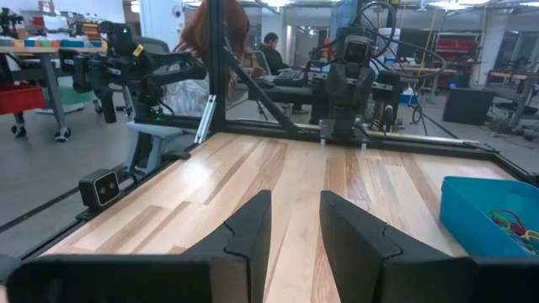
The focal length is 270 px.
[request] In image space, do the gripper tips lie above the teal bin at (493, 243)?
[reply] yes
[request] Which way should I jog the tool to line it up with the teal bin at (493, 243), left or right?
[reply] right
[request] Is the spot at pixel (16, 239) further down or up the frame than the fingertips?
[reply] down
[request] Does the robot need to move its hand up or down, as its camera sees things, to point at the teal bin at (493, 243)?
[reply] down
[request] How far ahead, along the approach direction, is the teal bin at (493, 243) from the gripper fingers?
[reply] 16 centimetres
